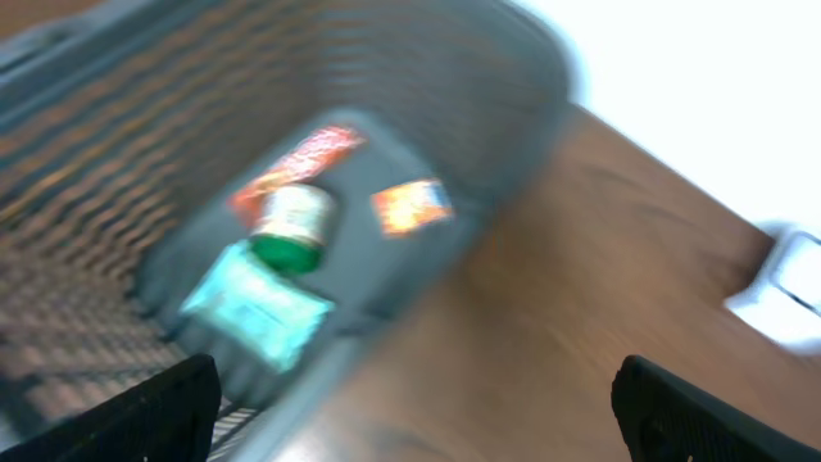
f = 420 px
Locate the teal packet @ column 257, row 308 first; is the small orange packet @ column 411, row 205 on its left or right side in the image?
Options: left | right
right
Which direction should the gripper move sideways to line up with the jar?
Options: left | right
left
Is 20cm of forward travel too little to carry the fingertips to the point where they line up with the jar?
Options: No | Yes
Yes
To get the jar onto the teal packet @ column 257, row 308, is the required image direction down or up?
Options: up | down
down
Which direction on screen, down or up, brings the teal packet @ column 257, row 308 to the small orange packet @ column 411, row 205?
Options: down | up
up
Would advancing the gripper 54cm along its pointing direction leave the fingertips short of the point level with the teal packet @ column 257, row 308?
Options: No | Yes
No
